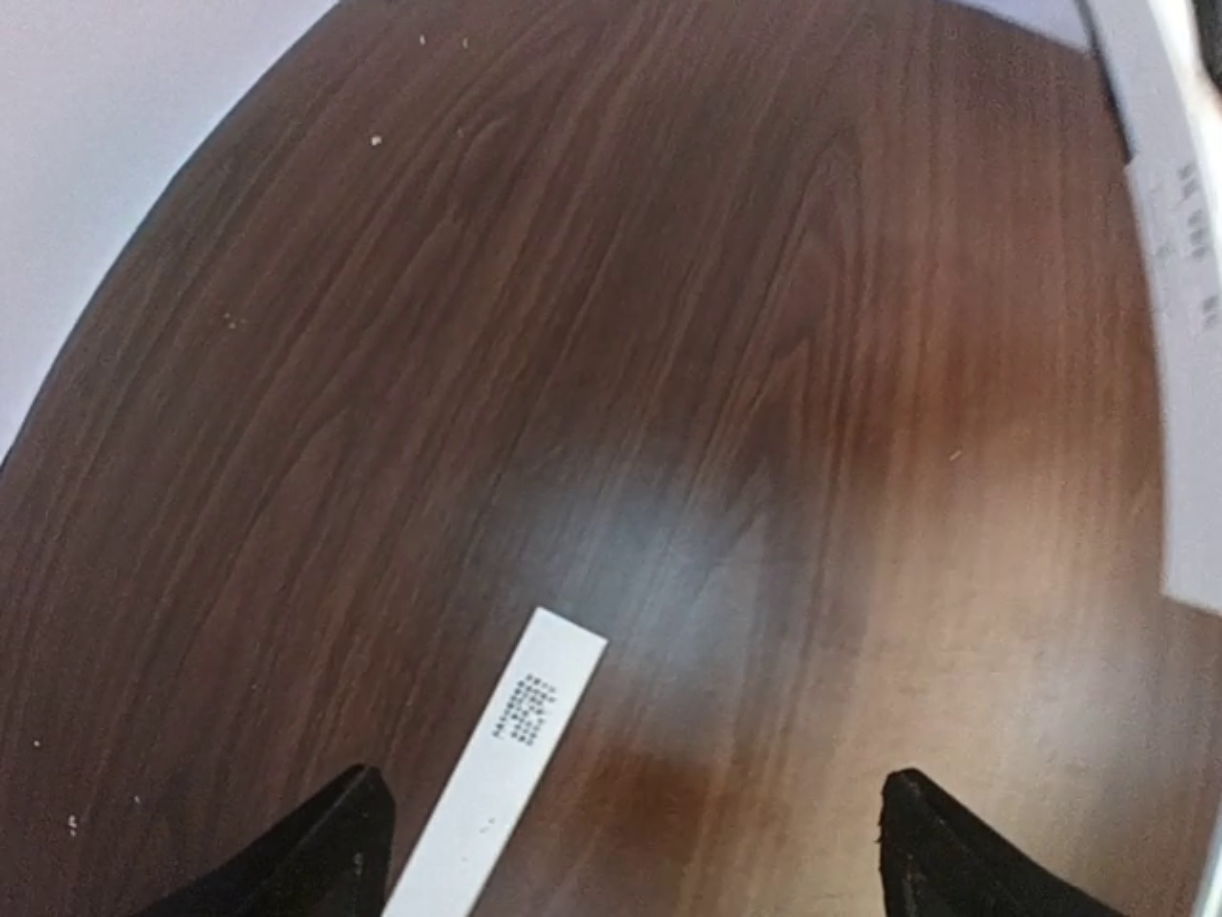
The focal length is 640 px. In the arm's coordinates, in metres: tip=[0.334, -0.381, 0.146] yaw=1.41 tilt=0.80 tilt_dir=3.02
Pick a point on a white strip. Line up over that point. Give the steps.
White strip: at (548, 669)
Spot straight below the gripper: (650, 760)
Gap right in the picture ≈ -0.037 m
Gap up in the picture ≈ 0.034 m
Picture right, in the arm's axes = (cos(yaw), sin(yaw)) = (cos(1.41), sin(1.41)) = (0.160, 0.987)
Picture up, in the arm's axes = (-sin(yaw), cos(yaw)) = (-0.987, 0.160)
Move = gap right × picture right + gap up × picture up = -0.037 × (0.160, 0.987) + 0.034 × (-0.987, 0.160) = (-0.039, -0.031) m
Goal = tip + move = (0.334, -0.381) + (-0.039, -0.031) = (0.295, -0.412) m
Length of the move = √((-0.039)² + (-0.031)²) = 0.050 m
Lined up already (within 0.02 m)? 0.050 ≥ 0.02, so no
